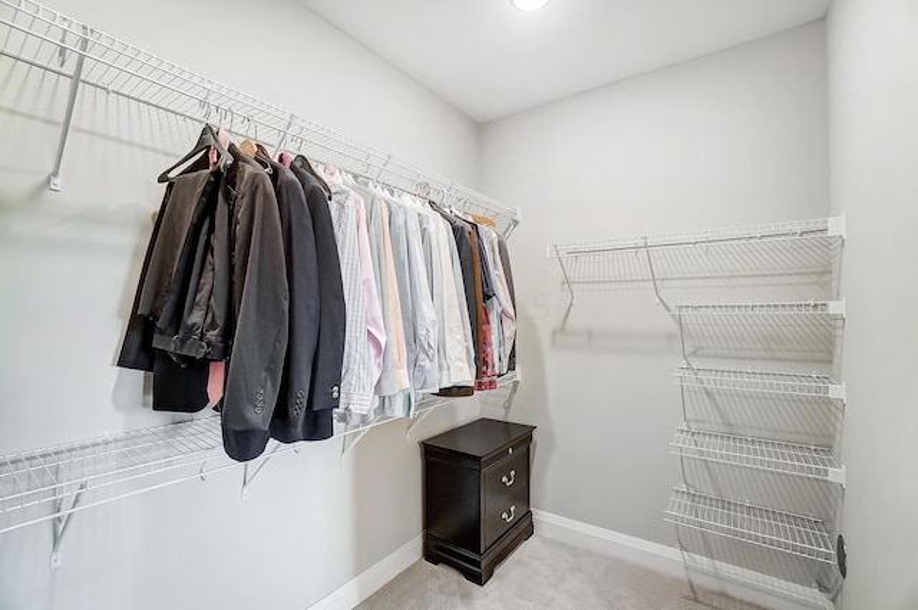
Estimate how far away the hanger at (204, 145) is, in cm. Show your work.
Endpoints: (219, 127), (167, 183)
Physical size ≈ 21.7 cm
Size in pixels = √((219 − 167)² + (183 − 127)²) = 76 px
Focal length ≈ 410 px
Distance from the camera = focal length × physical size ÷ size in pixels = 410 × 21.7 ÷ 76 = 117.1 cm
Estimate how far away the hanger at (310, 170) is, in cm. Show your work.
Endpoints: (294, 157), (332, 193)
Physical size ≈ 17.0 cm
Size in pixels = √((332 − 294)² + (193 − 157)²) = 52 px
Distance from the camera = focal length × physical size ÷ size in pixels = 410 × 17.0 ÷ 52 = 134.0 cm
